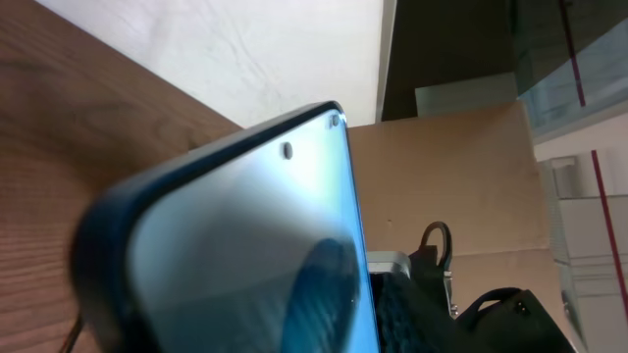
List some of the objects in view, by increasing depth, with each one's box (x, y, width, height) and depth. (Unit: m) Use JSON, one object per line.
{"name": "black bag", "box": [456, 288, 119, 65], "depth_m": 0.206}
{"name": "brown cardboard box", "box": [349, 102, 218, 229], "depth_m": 0.868}

